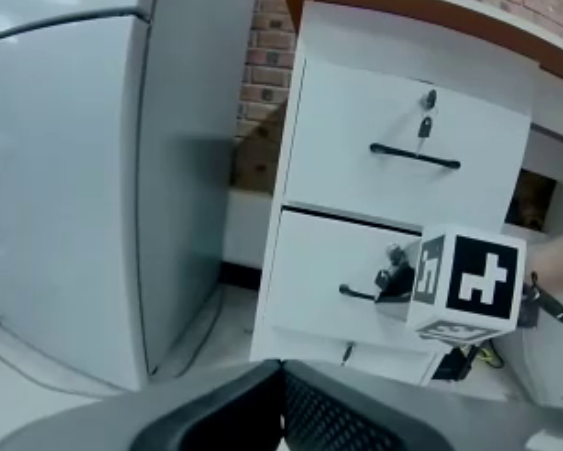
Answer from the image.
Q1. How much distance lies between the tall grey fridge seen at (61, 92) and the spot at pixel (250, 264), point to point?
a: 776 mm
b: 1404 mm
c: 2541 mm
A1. a

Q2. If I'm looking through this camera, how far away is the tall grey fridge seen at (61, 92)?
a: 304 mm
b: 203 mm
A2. a

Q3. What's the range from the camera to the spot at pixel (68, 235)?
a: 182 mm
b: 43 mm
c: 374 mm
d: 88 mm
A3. c

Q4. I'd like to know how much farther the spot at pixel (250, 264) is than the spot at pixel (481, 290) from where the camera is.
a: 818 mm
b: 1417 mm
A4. a

